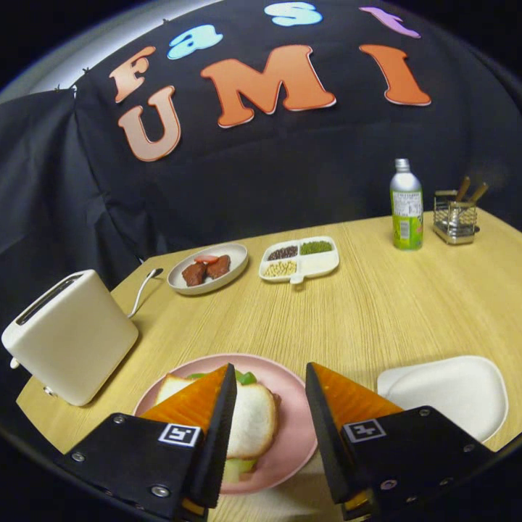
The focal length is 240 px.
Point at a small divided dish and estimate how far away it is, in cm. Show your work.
Position in the image: (317, 263)
Edge pixels: (259, 268), (338, 254)
Span in pixels = √((338 − 259)² + (268 − 254)²) = 80 px
Actual span ≈ 15.8 cm
Distance = focal length × actual span / span in pixels = 240 × 15.8 / 80 = 47.4 cm
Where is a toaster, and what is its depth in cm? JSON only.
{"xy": [83, 345], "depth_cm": 24.4}
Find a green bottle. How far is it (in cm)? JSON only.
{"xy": [404, 183], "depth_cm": 33.2}
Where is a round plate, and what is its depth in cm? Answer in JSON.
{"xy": [230, 249], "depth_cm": 59.9}
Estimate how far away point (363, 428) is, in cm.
6.2
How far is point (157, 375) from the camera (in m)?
0.285
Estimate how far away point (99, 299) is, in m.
0.291
